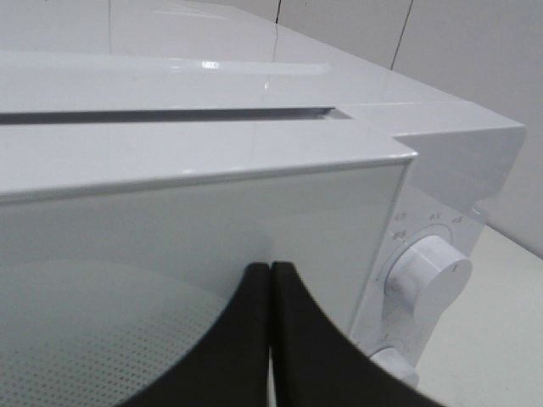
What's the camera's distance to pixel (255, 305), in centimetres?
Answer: 9.2
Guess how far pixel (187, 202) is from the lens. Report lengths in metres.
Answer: 0.102
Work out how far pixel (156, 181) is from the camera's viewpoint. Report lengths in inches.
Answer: 3.7
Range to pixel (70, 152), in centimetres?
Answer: 9.7
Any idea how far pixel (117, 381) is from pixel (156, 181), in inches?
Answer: 2.3
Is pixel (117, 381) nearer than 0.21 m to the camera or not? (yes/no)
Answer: Yes.
